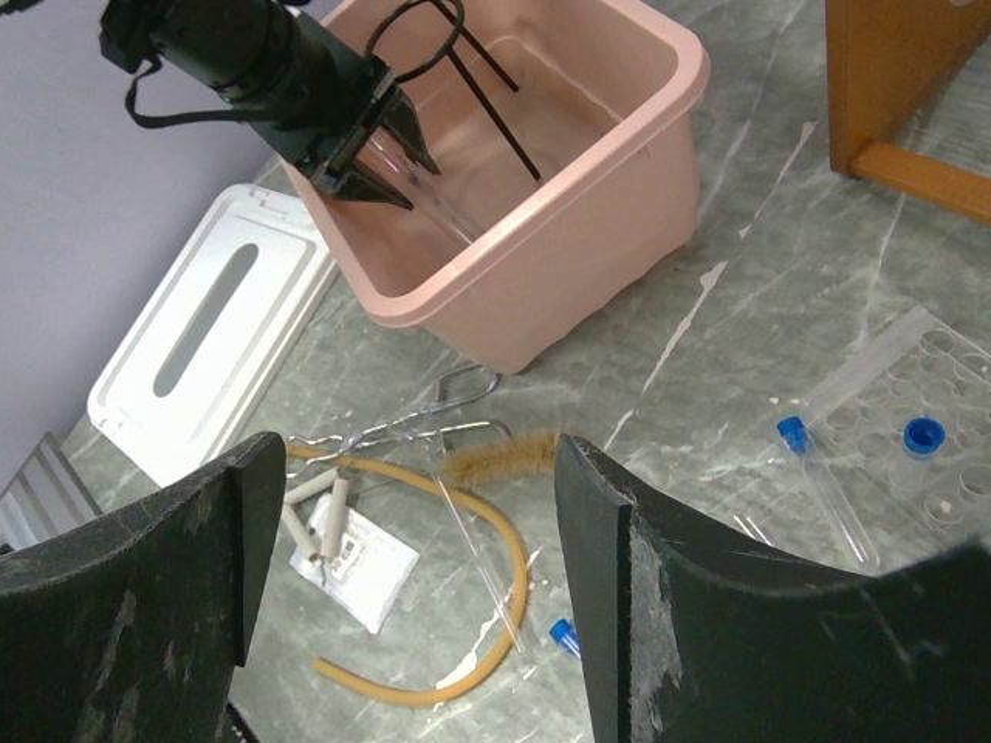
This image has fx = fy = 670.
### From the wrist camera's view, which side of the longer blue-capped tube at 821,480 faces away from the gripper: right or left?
right

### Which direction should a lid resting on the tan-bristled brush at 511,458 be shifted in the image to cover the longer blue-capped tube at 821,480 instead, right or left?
right

